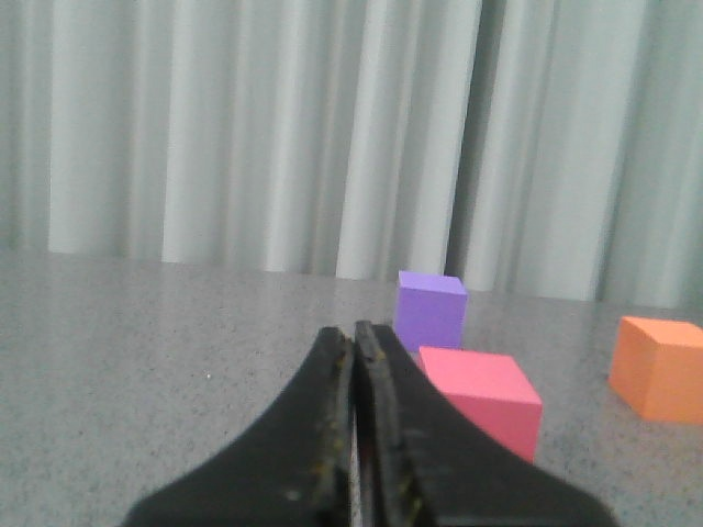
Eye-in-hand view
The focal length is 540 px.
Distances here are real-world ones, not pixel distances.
- the point at x=171, y=408 → the point at x=645, y=20 length: 70.8 centimetres
- camera range to the point at x=171, y=408: 35.8 centimetres
- more remote of the point at x=336, y=460 and the point at x=393, y=98: the point at x=393, y=98
